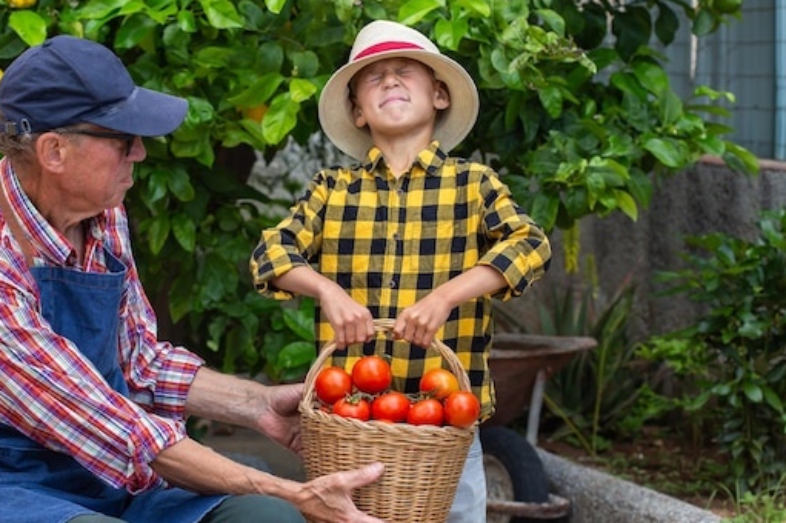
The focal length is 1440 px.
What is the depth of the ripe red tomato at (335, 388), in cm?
275.4
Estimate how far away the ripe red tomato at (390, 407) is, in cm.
268.4
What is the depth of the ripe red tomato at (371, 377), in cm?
278.3
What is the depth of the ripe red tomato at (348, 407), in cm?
267.2
